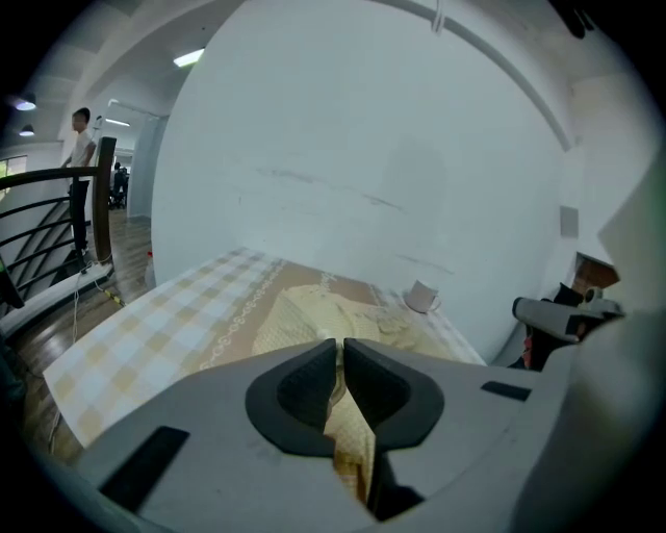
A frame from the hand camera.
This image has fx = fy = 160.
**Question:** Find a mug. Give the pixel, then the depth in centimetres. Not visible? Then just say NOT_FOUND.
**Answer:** (420, 298), 45.9cm

